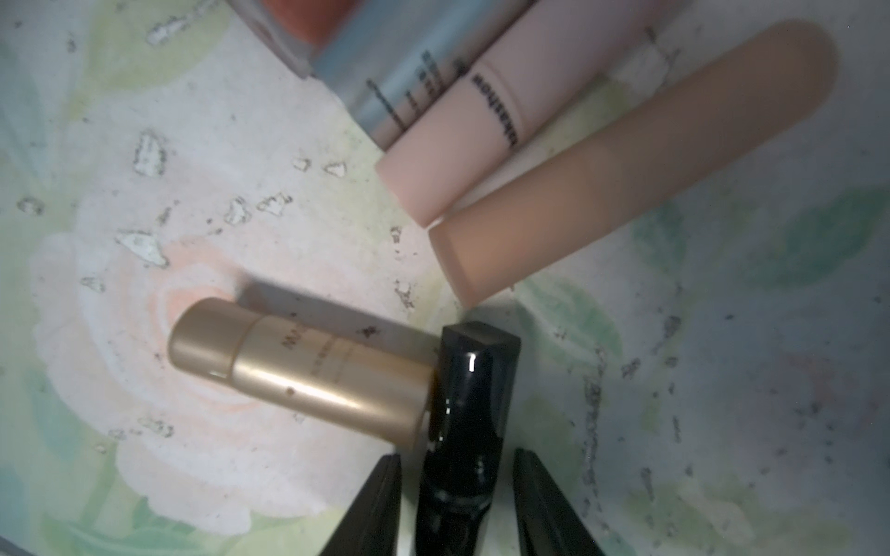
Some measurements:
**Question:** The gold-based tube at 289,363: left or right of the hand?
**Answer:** Left

